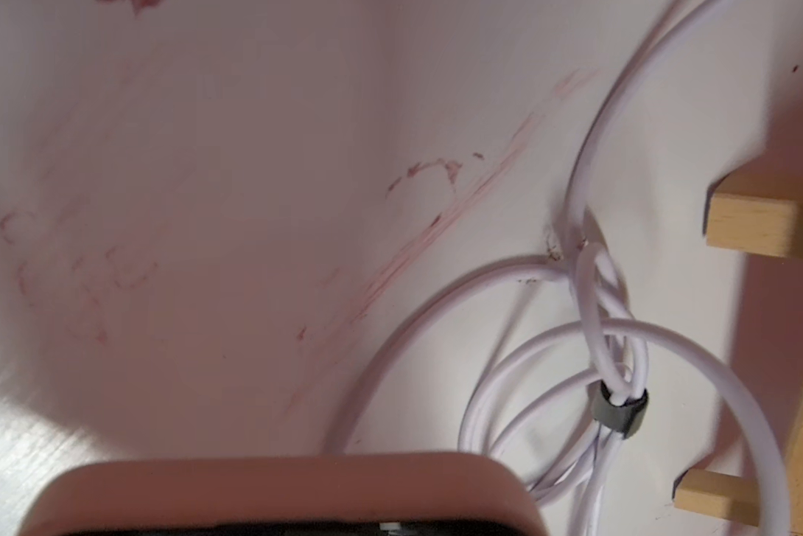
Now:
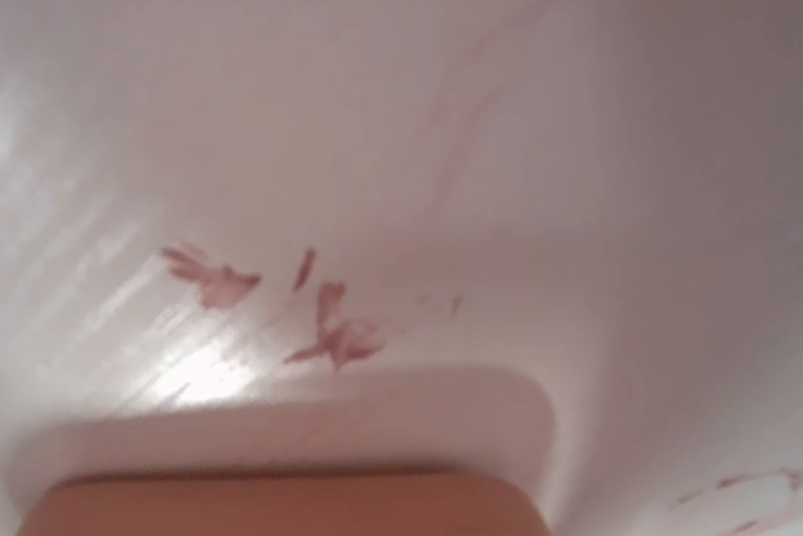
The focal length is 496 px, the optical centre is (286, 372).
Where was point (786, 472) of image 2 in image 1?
[443, 163]
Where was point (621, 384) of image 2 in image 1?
[327, 63]
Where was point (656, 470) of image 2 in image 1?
[368, 154]
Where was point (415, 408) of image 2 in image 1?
[201, 68]
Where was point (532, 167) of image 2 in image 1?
out of view
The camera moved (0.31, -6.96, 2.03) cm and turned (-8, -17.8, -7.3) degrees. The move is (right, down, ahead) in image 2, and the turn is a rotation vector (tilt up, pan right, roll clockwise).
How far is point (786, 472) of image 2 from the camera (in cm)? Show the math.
Match in image 1: (443, 163)
Lens distortion: small, but non-square pixels can throw off triangulation
Depth ≈ 7.5 cm
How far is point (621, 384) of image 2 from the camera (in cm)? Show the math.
Match in image 1: (327, 63)
Lens distortion: small, but non-square pixels can throw off triangulation
Depth ≈ 6.3 cm
